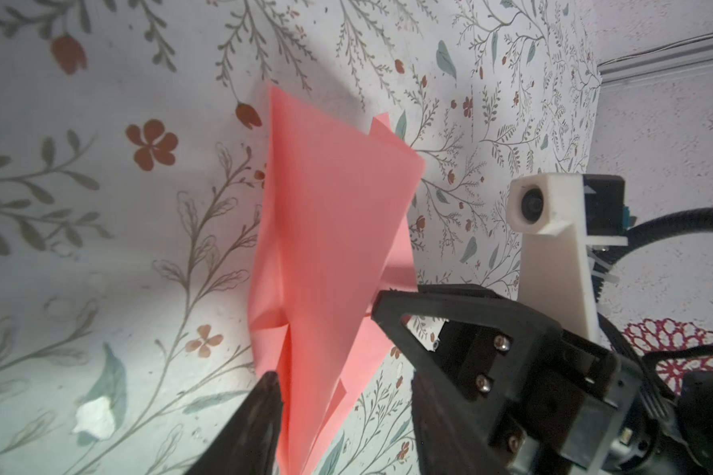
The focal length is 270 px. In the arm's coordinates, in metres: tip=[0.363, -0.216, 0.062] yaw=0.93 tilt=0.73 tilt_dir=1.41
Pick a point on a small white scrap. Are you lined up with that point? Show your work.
Small white scrap: at (94, 414)
Spot straight below the gripper: (275, 323)
Gap right in the picture ≈ -0.069 m
Gap up in the picture ≈ -0.013 m
Picture right, in the arm's axes = (cos(yaw), sin(yaw)) = (cos(0.93), sin(0.93)) = (0.598, 0.802)
Picture up, in the arm's axes = (-sin(yaw), cos(yaw)) = (-0.802, 0.598)
Move = gap right × picture right + gap up × picture up = -0.069 × (0.598, 0.802) + (-0.013) × (-0.802, 0.598) = (-0.031, -0.063) m
New position = tip + move = (0.363, -0.216) + (-0.031, -0.063) = (0.332, -0.279) m
Distance to move = √((-0.031)² + (-0.063)²) = 0.070 m
Lined up (within 0.02 m)? 0.070 ≥ 0.02, so no
